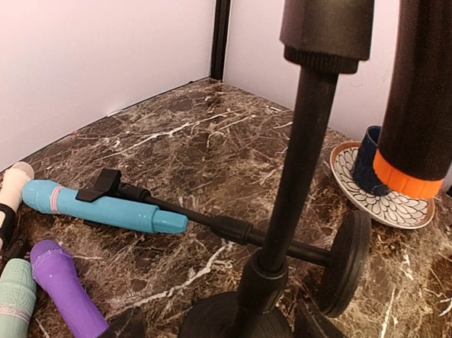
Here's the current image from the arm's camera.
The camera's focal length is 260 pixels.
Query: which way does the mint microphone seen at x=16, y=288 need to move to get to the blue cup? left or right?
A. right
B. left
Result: A.
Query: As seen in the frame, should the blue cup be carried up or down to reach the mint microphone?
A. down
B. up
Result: A.
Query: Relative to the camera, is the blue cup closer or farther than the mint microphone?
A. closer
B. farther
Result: B.
